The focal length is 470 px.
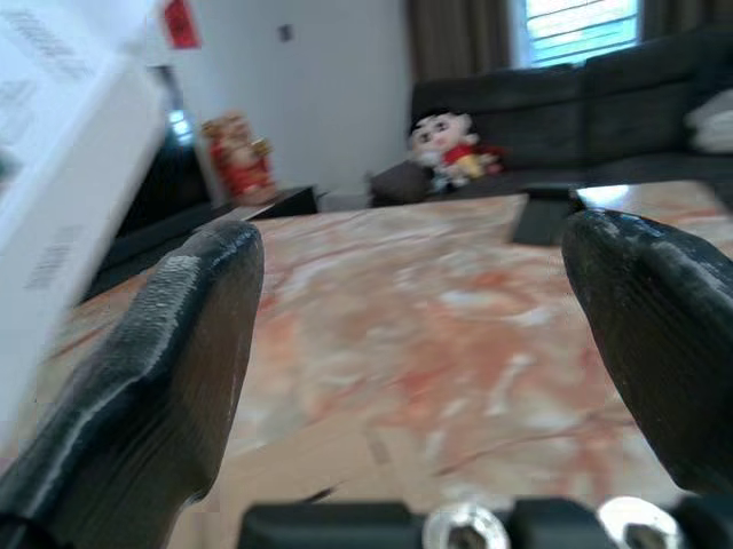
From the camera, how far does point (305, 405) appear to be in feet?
1.16

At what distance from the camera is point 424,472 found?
0.27 meters

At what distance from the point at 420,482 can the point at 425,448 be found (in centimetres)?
2.6

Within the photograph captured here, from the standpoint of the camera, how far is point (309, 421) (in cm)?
33.3

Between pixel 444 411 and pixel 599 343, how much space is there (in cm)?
24.1

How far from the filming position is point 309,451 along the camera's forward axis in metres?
0.27

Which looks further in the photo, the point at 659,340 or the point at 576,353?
the point at 576,353

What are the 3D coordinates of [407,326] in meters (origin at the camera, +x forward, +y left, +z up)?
(0.435, -0.039, -0.053)

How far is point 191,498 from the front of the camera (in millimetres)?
69

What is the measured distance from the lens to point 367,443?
278 mm

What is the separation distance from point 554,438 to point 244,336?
249mm

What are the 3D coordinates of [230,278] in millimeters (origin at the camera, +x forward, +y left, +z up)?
(74, 21, -1)

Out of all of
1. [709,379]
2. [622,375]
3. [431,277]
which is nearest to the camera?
[709,379]

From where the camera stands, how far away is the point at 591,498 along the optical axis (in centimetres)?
23.6

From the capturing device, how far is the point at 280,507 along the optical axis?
0.05 meters

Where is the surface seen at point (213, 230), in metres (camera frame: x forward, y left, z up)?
(0.084, 0.027, 0.007)

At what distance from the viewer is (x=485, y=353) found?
0.37 m

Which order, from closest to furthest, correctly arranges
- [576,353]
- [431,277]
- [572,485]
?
[572,485] → [576,353] → [431,277]

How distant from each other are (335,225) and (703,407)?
0.79 m

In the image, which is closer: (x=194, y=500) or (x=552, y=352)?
(x=194, y=500)

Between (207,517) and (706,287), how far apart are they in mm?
251

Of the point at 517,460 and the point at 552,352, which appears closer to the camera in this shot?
the point at 517,460

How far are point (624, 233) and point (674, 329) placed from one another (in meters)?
0.02
